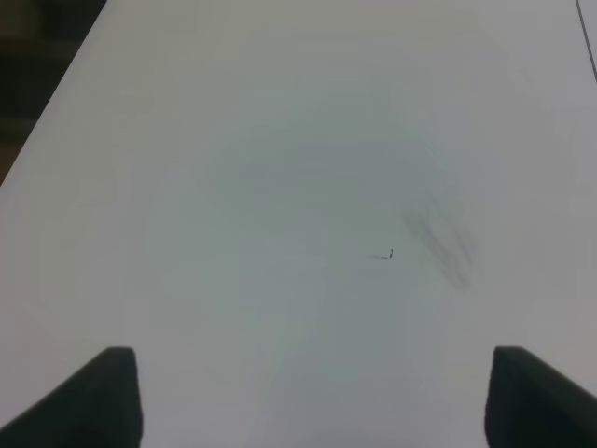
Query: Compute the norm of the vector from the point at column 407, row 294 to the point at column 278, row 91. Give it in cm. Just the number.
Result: 22.2
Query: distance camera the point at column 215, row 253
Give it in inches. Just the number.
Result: 16.5
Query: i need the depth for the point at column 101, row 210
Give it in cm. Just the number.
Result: 44.3
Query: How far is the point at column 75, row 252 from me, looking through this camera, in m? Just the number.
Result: 0.423
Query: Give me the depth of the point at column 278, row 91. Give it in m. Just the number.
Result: 0.509
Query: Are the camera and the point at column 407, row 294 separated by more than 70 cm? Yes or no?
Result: No.
